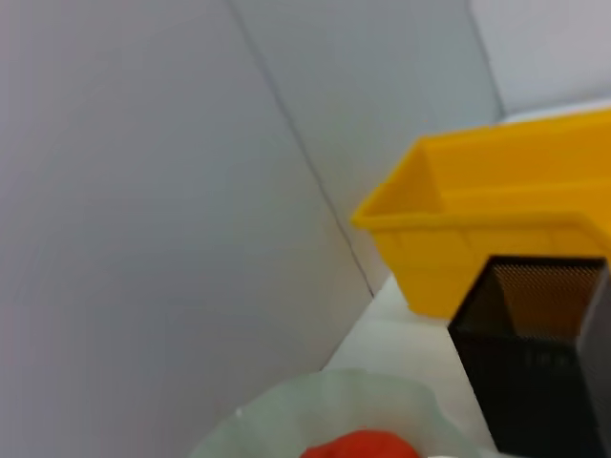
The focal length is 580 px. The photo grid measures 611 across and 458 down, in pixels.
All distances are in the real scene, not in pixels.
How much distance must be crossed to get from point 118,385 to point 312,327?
0.634 ft

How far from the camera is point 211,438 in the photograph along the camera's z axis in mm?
428

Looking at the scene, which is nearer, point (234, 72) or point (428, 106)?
point (234, 72)

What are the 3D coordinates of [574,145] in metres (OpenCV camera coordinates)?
(0.226, -0.071, 0.482)

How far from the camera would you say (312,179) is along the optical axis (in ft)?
1.74

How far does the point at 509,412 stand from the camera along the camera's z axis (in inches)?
13.92

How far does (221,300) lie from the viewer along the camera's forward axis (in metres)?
0.45

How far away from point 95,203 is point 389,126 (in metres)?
0.35

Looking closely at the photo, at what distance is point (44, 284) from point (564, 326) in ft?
1.07

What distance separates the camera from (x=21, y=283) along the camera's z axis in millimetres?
337

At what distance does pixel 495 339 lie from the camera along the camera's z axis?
0.32 metres

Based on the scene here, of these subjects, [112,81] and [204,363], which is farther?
[204,363]

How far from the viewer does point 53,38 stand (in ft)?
1.17

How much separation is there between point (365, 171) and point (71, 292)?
32.6 centimetres

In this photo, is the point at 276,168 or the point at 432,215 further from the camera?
the point at 276,168

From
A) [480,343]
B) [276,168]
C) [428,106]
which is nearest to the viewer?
[480,343]

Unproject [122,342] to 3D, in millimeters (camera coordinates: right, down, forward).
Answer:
(-115, 73, 383)

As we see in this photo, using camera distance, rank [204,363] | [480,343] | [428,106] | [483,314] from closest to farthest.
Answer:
[480,343] → [483,314] → [204,363] → [428,106]

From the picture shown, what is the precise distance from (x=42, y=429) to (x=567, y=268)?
326 mm

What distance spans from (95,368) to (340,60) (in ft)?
1.19

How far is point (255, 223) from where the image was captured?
47.4 centimetres

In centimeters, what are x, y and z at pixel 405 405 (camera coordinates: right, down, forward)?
(7.1, 11.7, 39.1)

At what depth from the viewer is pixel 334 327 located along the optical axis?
547mm
